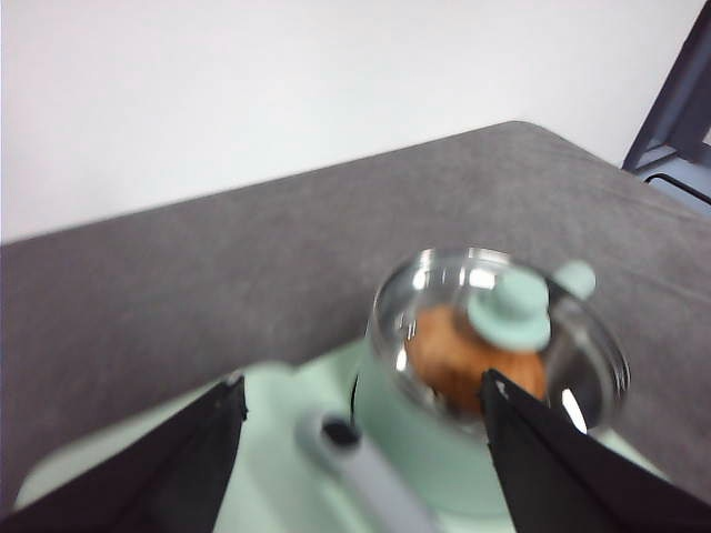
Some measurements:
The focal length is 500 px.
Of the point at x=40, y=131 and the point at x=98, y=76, the point at x=98, y=76 is higher.
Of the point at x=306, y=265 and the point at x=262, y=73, the point at x=306, y=265 is lower.
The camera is 14.2 inches above the table.
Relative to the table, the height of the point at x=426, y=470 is 4.1 inches.
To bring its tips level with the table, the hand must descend 10.2 inches.
